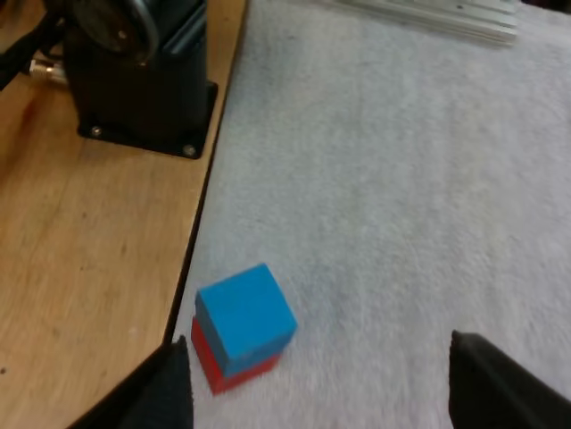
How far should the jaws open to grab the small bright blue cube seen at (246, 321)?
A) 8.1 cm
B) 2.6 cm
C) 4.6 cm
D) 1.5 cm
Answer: C
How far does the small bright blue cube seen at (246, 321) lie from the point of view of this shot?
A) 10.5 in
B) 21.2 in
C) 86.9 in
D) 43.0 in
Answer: A
